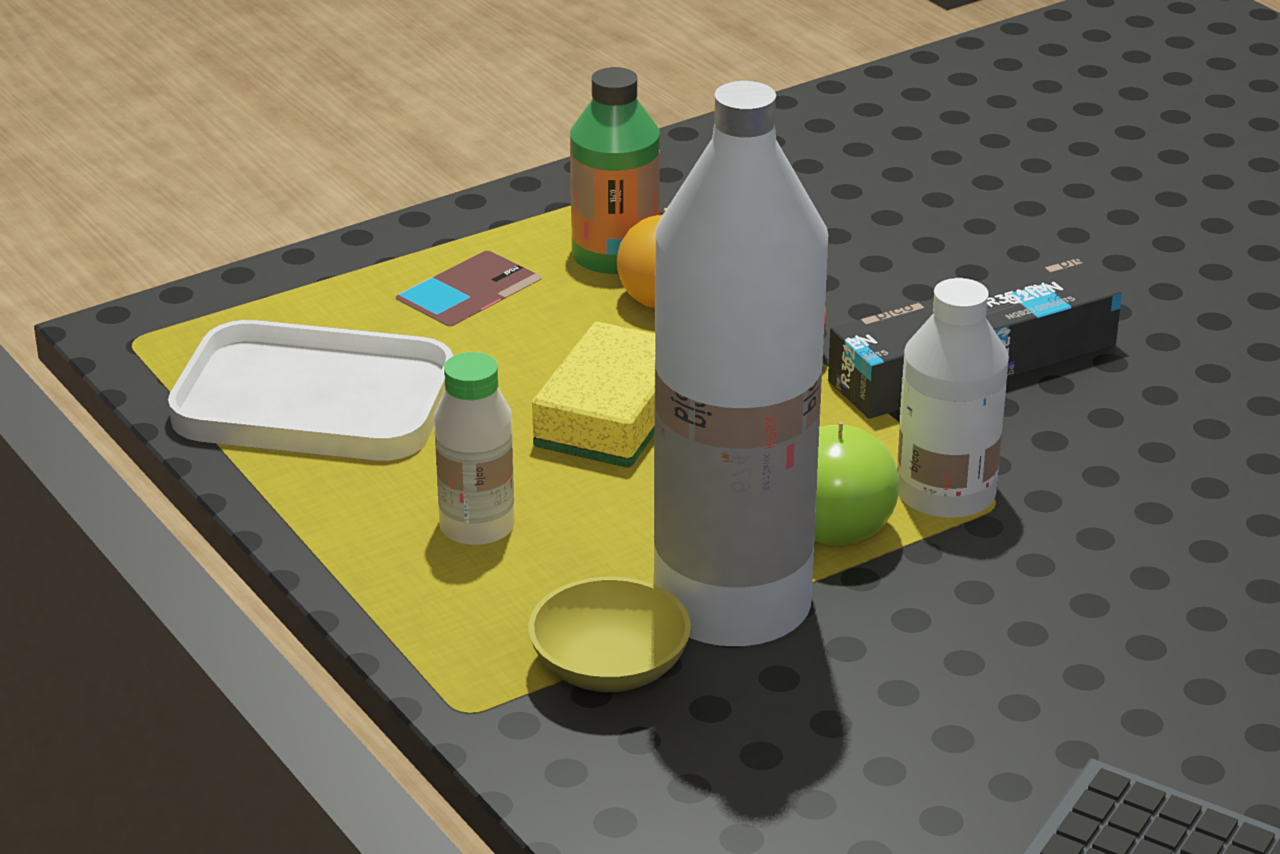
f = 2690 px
the spot at column 489, row 282 z-depth: 5.8 feet.
the spot at column 596, row 622 z-depth: 4.8 feet.
the bottle located at column 612, row 169 z-depth: 5.7 feet.
the spot at column 687, row 110 z-depth: 11.3 feet.
the bowl located at column 609, row 632 z-depth: 4.8 feet.
the card located at column 468, row 288 z-depth: 5.8 feet.
